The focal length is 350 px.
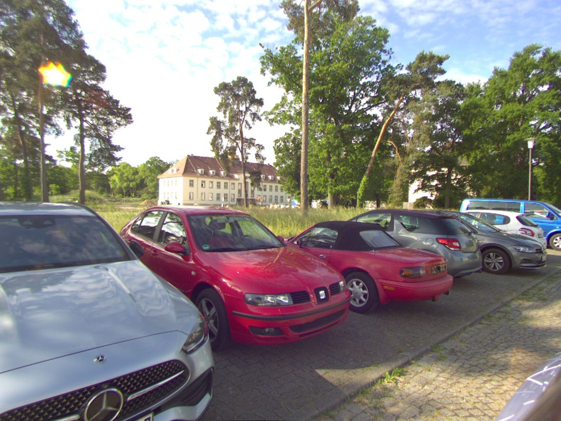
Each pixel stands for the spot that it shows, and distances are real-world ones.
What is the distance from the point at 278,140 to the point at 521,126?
43403 millimetres

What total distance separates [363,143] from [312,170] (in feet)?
29.0

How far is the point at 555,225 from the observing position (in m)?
14.6

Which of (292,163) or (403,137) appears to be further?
(292,163)

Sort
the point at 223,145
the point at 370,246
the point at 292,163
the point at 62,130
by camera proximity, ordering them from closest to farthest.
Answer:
the point at 370,246 → the point at 62,130 → the point at 223,145 → the point at 292,163

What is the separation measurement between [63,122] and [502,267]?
138ft

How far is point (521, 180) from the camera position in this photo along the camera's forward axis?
55.1 metres

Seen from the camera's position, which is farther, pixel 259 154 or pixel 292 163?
pixel 292 163

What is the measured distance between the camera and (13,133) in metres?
42.7

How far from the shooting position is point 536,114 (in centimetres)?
5809

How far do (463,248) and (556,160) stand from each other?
71.1 m

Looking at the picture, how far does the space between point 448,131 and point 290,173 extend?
30.3 metres

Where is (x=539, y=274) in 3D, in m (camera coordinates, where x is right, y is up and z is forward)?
(6.16, -1.47, 8.75)

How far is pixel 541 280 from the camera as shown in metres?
7.94

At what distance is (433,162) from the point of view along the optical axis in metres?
50.4

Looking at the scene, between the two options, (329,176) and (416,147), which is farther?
(329,176)

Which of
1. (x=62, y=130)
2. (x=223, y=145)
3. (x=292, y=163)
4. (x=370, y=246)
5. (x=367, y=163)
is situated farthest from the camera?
(x=292, y=163)

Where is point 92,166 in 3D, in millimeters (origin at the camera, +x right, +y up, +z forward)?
(-24222, 5425, 43222)

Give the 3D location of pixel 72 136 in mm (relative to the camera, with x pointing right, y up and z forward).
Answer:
(-23458, 8024, 37635)

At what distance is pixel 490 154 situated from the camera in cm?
6153

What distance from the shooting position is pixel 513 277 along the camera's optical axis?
8.12m

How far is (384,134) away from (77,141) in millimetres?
37262

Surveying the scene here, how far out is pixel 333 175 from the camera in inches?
1916
